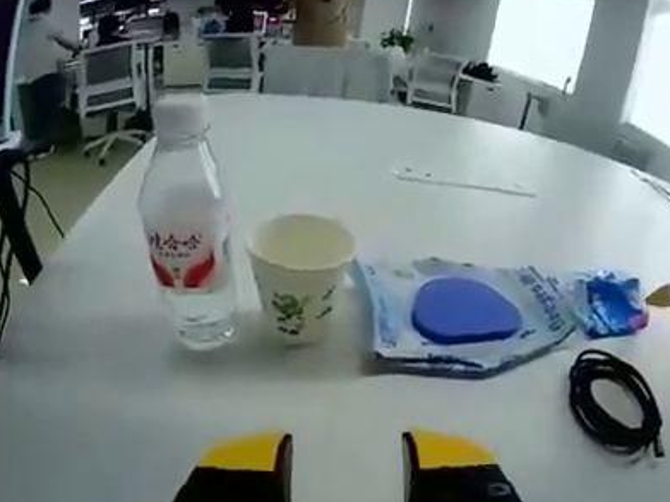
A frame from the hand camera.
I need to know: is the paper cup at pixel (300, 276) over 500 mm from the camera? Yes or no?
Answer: No.
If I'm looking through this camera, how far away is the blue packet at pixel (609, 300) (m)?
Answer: ~0.335 m.
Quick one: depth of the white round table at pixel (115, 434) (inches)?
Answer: ~7.2 in.
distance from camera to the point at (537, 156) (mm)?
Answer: ~879 mm.
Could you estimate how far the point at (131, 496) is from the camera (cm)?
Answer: ~15.3 cm.
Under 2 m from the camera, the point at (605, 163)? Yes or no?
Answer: Yes.
